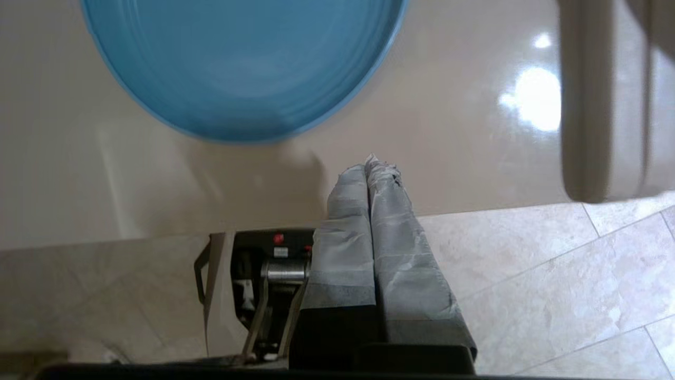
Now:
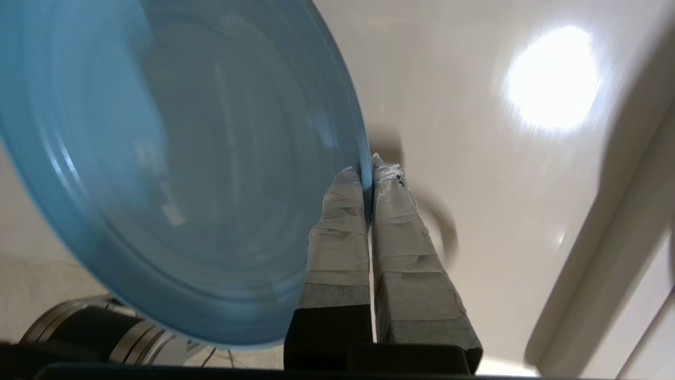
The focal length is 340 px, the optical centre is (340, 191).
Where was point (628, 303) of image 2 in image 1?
[610, 61]
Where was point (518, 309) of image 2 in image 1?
[534, 132]
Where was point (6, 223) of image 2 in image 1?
[94, 202]
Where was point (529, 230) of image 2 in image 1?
[513, 54]
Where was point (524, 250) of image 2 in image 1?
[516, 73]
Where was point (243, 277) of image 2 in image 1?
[293, 188]
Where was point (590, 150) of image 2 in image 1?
out of view
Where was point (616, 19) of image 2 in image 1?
out of view
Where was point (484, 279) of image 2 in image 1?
[494, 113]
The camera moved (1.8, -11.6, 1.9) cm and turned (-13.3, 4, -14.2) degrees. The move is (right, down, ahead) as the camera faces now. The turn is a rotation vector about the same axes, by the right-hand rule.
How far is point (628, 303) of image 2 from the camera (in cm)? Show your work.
In image 1: (610, 61)
Lens distortion: small
With the camera's turn undone = (610, 61) rotated by (13.3, -4, 14.2) degrees = (631, 46)
Shift in y = 46 - 303 = -257 px
Pixels from centre = 46 - 191 = -145 px
Depth = (focal length × move down - pixels from centre × move ahead) / shift = (340 × (-11.6) - (-145) × 1.9) / (-257) = (-3944 - (-275.5)) / (-257) = -3668.5 / (-257) = 14.3 cm
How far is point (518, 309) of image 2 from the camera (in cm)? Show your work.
In image 1: (534, 132)
Lens distortion: small
With the camera's turn undone = (534, 132) rotated by (13.3, -4, 14.2) degrees = (531, 100)
Shift in y = 100 - 309 = -209 px
Pixels from centre = 100 - 191 = -91 px
Depth = (focal length × move down - pixels from centre × move ahead) / shift = (340 × (-11.6) - (-91) × 1.9) / (-209) = (-3944 - (-172.9)) / (-209) = -3771.1 / (-209) = 18.0 cm
